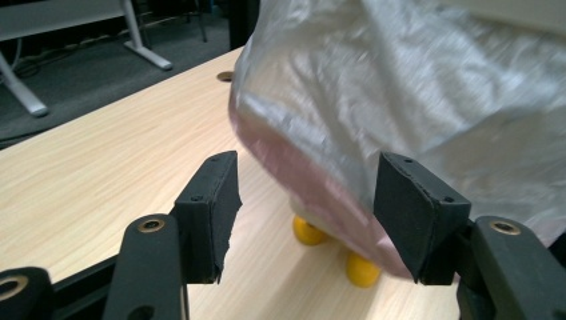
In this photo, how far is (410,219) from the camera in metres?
0.083

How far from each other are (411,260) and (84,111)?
5.928ft

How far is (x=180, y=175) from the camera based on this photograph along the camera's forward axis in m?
0.408

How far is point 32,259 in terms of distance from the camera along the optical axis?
0.306 m

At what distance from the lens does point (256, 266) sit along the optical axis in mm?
320

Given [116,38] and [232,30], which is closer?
[232,30]

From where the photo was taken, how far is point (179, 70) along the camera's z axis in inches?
74.13

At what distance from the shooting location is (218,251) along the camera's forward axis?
79mm

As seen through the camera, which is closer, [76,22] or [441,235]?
[441,235]

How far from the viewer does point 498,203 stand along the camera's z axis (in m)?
0.168

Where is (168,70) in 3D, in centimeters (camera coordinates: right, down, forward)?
(-74.1, -58.6, 187.2)

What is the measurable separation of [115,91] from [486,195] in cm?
189.1

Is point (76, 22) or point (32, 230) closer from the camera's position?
point (32, 230)

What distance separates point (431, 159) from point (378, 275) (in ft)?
0.650

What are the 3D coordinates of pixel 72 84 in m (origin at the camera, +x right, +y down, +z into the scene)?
(-1.229, -0.442, 1.678)

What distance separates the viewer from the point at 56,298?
0.191ft

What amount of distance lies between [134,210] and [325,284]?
0.247 m

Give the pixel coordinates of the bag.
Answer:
(414, 100)
